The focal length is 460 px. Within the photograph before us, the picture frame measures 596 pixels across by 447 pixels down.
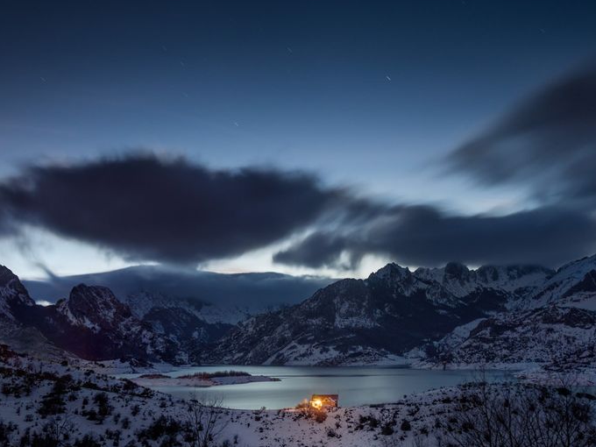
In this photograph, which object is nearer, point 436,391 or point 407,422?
point 407,422

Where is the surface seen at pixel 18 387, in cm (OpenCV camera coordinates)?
(-2341, 1388, 4030)

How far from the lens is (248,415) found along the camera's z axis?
53705 millimetres

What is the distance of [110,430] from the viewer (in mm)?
38343

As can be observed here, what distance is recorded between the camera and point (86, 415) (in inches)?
1565

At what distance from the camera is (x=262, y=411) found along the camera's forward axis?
57.1 meters

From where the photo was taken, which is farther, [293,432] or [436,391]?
[436,391]

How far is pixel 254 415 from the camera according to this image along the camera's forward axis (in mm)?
53913

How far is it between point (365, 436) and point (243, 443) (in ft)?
39.2

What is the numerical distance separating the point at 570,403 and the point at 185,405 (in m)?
39.7

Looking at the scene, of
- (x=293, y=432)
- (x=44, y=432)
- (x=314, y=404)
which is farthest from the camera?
(x=314, y=404)

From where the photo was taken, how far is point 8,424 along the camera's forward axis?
3341 cm

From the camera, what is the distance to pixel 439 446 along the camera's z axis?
40.0 metres

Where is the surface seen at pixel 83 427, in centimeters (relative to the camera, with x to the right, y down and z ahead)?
(-1696, 1626, 3771)

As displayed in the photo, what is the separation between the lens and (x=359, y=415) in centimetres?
5174

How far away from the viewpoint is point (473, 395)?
137ft

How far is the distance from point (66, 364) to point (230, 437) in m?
26.9

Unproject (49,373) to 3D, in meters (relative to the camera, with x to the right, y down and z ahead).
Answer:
(-25.67, 15.65, 49.51)

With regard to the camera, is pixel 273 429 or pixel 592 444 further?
pixel 273 429

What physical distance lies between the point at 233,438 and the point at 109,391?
1478cm

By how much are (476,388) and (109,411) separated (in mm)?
38702

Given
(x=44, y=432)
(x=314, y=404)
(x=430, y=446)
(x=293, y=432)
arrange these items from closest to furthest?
(x=44, y=432), (x=430, y=446), (x=293, y=432), (x=314, y=404)

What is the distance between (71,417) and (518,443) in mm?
33726
